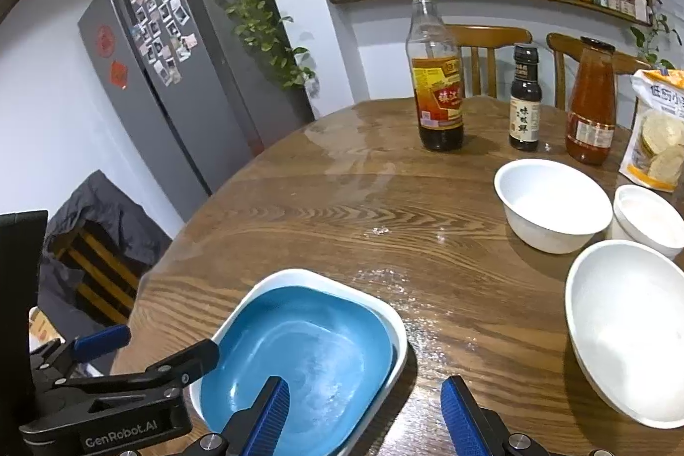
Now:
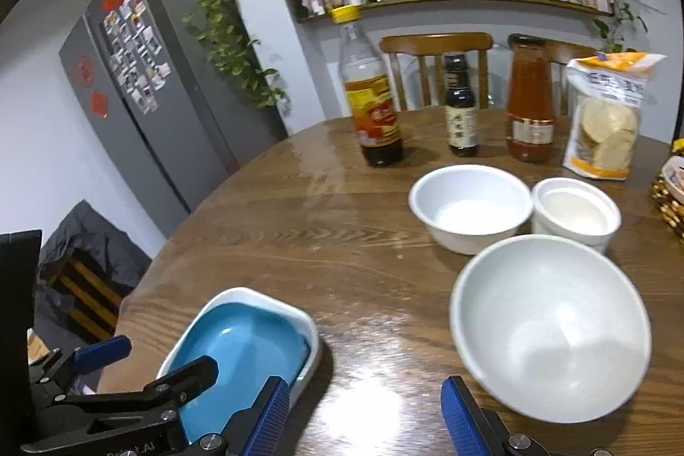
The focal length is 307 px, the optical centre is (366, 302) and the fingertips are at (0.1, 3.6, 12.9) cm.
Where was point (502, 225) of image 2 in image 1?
[590, 226]
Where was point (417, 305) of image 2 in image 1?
[503, 302]
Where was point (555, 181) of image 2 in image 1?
[631, 188]
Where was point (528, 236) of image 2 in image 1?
[618, 242]
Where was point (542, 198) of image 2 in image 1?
[622, 204]
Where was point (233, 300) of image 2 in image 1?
[292, 283]
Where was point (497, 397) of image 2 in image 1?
[605, 396]
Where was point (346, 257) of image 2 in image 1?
[417, 243]
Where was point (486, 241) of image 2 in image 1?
[577, 241]
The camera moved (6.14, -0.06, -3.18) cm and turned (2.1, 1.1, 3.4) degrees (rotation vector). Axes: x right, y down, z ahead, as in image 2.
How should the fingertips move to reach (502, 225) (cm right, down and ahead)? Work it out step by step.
Match in image 1: (590, 226)
Lens distortion: too large to triangulate
Depth ≈ 28.8 cm
Right of the camera ≈ 14.1 cm
Down from the camera ≈ -7.9 cm
From the fingertips = (right, down, depth) - fingertips = (14.1, -7.9, 28.8) - (0.1, 3.6, 12.9) = (14.0, -11.5, 15.9) cm
Would the fingertips close on that exact spot? no
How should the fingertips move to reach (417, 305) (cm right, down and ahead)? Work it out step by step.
Match in image 1: (503, 302)
Lens distortion: too large to triangulate
Depth ≈ 26.3 cm
Right of the camera = (x - centre x) · depth / focal length = (417 - 366) · 26.3 / 307 = 4.4 cm
Down from the camera = (y - centre y) · depth / focal length = (305 - 302) · 26.3 / 307 = 0.3 cm
From the fingertips = (right, down, depth) - fingertips = (4.4, 0.3, 26.3) - (0.1, 3.6, 12.9) = (4.3, -3.3, 13.4) cm
Would the fingertips close on that exact spot? no
